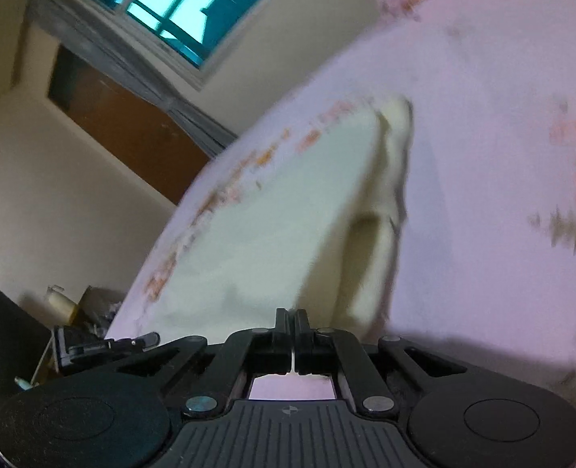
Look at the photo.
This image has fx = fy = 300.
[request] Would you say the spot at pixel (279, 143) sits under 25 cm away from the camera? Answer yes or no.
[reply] No.
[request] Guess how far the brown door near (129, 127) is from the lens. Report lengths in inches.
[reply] It's roughly 88 in from the lens.
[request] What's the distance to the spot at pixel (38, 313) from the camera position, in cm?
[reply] 173 cm from the camera.
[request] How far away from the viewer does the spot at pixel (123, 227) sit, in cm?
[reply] I'd say 252 cm.
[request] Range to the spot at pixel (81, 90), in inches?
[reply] Estimated at 80 in.
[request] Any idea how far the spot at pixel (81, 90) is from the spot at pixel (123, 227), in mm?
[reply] Best guess: 1374 mm.
